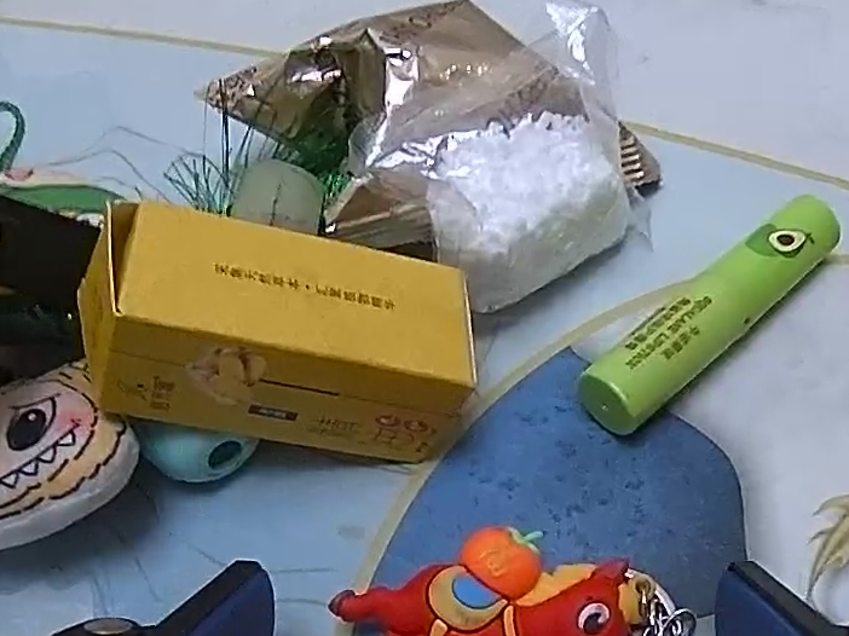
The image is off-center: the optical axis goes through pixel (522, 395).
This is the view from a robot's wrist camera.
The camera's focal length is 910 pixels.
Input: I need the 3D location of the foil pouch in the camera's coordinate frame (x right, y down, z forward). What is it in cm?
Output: (-3.0, -6.9, 21.0)
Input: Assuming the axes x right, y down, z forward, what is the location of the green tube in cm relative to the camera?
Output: (4.8, -1.2, 19.7)
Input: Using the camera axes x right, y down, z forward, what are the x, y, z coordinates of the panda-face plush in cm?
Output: (-9.0, 2.0, 16.0)
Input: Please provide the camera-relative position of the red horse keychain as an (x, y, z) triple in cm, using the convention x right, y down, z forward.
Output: (0.0, 4.8, 15.9)
